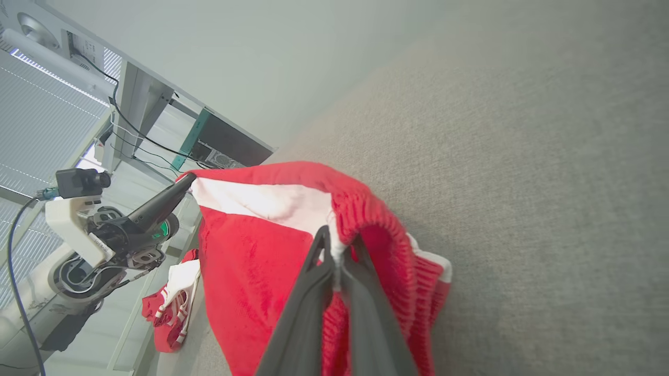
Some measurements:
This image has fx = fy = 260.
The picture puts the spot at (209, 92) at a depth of 777 mm.
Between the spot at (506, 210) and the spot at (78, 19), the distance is 996 mm.
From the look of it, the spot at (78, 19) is 623 mm from the camera.
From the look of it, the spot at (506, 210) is 130 mm from the camera.
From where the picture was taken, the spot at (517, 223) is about 123 mm away.
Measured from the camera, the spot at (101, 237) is 263 mm away.
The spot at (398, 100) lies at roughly 258 mm from the camera.
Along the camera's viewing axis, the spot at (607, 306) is 88 mm out.
